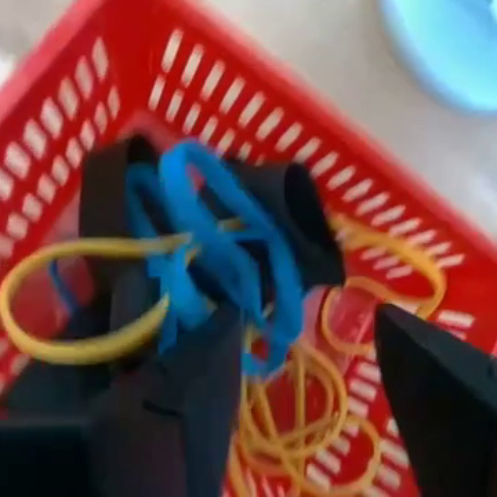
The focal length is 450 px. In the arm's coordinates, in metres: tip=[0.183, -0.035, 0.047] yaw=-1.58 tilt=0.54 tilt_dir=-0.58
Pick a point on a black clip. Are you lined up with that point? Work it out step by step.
Black clip: at (287, 220)
Going straight down, the gripper lands at: (277, 316)
Error right in the picture: about 0.001 m
Error up in the picture: about 0.028 m
Picture right, in the arm's axes = (cos(yaw), sin(yaw)) = (cos(-1.58), sin(-1.58)) = (-0.009, -1.000)
Picture up, in the arm's axes = (-sin(yaw), cos(yaw)) = (1.000, -0.009)
Move = error right * picture right + error up * picture up = 0.001 * (-0.009, -1.000) + 0.028 * (1.000, -0.009) = (0.028, -0.001) m
New position = tip + move = (0.183, -0.035) + (0.028, -0.001) = (0.211, -0.036) m
Length of the move = sqrt(0.028^2 + (-0.001)^2) = 0.028 m
Lined up (within 0.02 m)? 0.028 >= 0.02, so no
